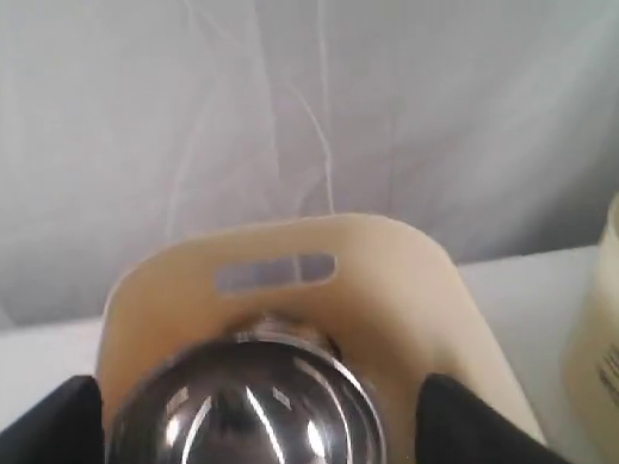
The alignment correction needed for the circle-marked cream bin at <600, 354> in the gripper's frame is 7.7 in right and 3.8 in down.
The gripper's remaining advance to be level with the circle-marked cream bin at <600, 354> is 7.7 in.
